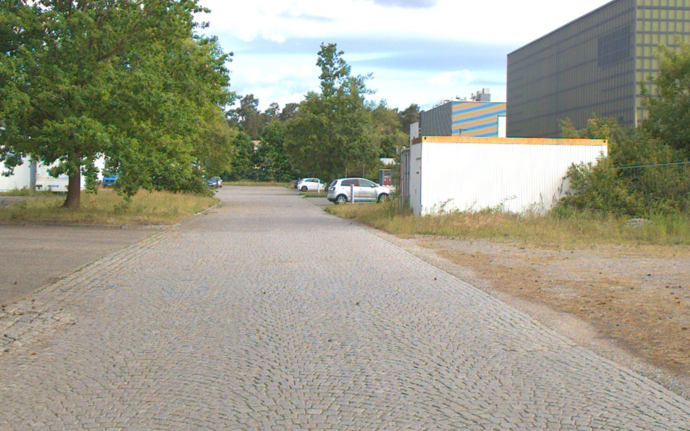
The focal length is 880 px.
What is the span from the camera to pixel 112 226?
26934mm

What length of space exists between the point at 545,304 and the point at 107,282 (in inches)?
251

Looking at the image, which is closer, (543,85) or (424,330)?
(424,330)

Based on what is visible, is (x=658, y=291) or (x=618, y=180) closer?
(x=658, y=291)

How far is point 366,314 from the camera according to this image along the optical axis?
10110 mm

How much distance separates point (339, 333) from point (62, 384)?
313 cm

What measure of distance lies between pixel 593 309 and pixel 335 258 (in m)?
7.19

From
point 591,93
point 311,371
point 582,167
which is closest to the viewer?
point 311,371

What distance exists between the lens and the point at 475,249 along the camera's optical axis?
64.2ft

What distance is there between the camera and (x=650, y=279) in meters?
14.2

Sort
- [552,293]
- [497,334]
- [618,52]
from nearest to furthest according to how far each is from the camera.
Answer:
[497,334] → [552,293] → [618,52]

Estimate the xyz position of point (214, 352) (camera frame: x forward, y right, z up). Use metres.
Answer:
(7.81, -1.15, -1.15)

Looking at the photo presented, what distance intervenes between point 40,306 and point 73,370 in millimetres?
3755

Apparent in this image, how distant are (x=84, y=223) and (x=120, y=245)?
7.90 meters

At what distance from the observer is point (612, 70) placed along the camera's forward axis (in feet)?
151

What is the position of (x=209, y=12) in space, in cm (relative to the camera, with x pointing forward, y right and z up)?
(2964, -461, 657)

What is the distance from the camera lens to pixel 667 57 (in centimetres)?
3580

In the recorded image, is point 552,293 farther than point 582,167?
No

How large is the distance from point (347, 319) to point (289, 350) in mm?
1722

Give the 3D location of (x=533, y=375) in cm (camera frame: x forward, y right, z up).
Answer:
(706, 148, -120)

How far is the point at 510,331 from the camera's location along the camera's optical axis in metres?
9.19

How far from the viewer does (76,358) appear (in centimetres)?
757

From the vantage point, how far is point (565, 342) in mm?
8683
